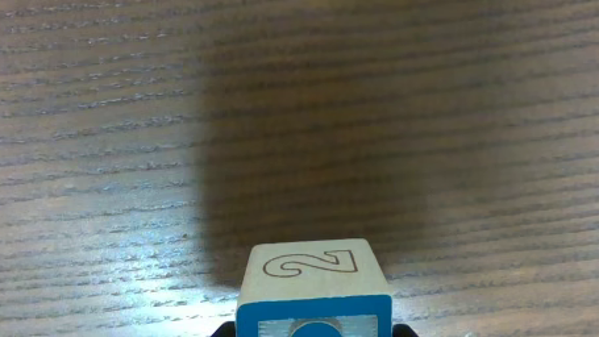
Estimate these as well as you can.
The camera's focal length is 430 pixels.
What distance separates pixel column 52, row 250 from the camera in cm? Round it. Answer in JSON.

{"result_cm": 10}

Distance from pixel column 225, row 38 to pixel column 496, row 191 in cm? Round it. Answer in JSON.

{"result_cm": 7}

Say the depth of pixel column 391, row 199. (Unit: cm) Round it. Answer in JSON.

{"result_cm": 10}

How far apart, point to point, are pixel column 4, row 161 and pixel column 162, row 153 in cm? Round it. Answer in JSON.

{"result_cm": 4}

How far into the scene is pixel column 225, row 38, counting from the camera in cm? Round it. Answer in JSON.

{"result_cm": 10}

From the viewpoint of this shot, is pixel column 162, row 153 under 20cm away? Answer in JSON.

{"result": true}

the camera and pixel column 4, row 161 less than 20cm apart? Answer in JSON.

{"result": true}

